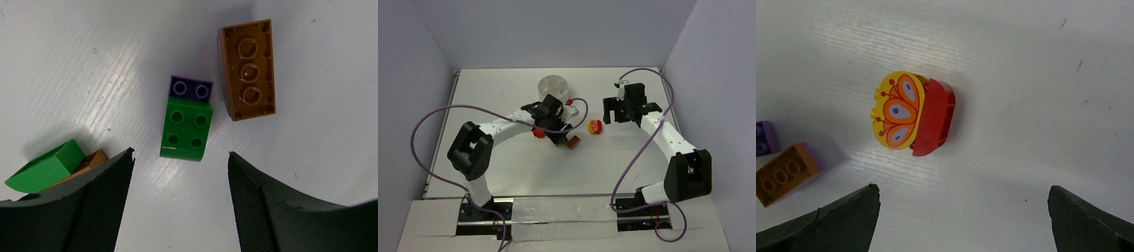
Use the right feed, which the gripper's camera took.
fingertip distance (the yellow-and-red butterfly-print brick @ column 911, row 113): 10.9 centimeters
